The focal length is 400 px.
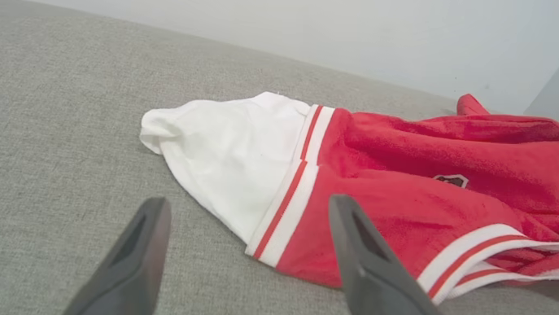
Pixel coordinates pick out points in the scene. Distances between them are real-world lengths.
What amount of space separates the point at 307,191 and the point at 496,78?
2.132 feet

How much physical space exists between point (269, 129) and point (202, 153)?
0.053 m

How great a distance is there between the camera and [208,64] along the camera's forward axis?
1.199 ft

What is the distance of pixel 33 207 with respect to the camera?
20.0 cm

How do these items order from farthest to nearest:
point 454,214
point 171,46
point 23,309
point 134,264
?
point 171,46, point 454,214, point 23,309, point 134,264

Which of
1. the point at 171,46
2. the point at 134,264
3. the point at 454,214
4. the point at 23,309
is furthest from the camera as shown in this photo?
the point at 171,46

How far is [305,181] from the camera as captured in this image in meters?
0.211

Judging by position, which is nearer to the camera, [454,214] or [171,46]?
[454,214]

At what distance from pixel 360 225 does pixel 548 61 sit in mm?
779

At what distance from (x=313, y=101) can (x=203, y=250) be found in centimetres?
19.1

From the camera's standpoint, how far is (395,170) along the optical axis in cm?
29.1

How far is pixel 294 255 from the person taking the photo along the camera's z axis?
0.676 ft

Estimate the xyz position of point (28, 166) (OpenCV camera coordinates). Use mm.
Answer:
(-143, 5, 219)

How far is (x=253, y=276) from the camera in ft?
0.677

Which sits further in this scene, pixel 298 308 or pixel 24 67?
pixel 24 67

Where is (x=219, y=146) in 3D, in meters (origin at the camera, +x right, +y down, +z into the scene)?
(-0.038, -0.006, 0.244)

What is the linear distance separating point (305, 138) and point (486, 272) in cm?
13.0

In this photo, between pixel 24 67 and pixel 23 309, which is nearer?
pixel 23 309

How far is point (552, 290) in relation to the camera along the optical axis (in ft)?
0.863

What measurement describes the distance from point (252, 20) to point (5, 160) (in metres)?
0.466

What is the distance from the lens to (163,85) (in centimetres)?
31.4

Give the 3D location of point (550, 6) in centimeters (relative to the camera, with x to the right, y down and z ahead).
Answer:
(43.0, -24.1, 64.1)

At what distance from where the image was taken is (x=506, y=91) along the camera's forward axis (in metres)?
0.741
